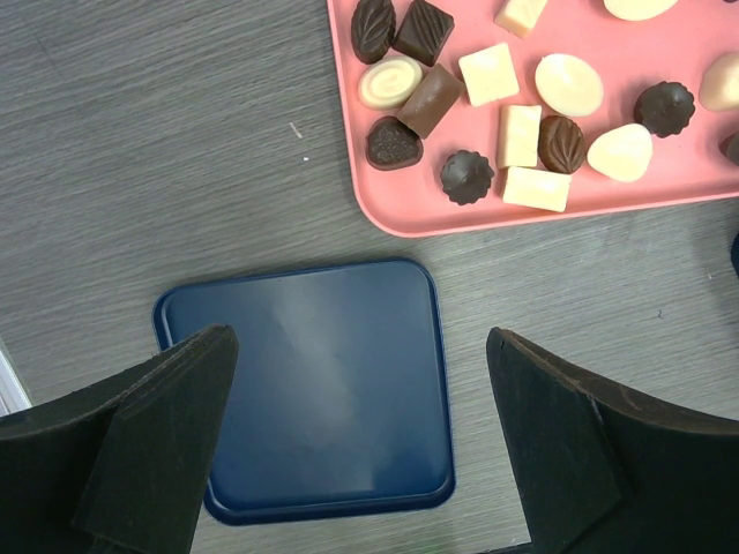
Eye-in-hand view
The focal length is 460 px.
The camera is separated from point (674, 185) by 267 mm.
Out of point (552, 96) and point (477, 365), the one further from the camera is point (477, 365).
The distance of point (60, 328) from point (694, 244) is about 419 mm.
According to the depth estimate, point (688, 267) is 283 mm from the camera.
